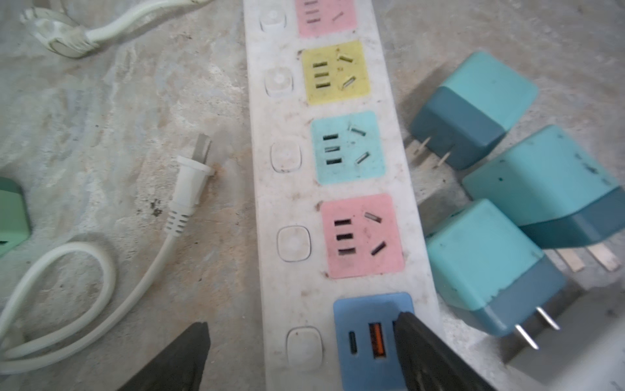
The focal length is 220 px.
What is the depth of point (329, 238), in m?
0.10
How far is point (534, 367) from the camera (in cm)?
9.9
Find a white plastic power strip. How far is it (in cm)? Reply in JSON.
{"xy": [300, 289], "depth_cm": 9.9}
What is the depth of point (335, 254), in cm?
10.1
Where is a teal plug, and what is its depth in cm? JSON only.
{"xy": [495, 276], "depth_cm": 9.9}
